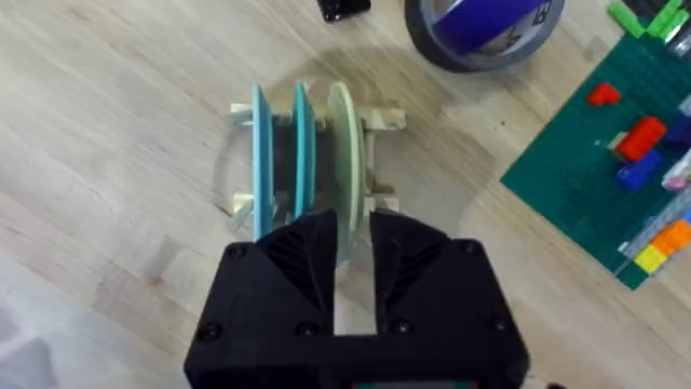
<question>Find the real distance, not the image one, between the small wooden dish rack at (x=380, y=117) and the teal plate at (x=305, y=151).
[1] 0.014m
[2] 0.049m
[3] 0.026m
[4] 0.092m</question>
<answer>4</answer>
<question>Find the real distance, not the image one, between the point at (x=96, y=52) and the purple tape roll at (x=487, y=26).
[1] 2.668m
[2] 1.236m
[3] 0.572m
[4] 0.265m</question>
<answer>4</answer>
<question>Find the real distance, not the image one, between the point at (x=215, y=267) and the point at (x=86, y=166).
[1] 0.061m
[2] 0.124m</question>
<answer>2</answer>
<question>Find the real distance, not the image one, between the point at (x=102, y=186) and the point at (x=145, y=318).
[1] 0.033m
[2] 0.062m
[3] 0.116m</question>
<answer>3</answer>
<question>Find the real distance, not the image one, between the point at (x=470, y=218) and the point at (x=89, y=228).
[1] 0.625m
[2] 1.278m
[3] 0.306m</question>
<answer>3</answer>
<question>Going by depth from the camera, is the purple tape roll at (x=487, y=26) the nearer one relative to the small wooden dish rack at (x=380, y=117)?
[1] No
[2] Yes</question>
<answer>2</answer>
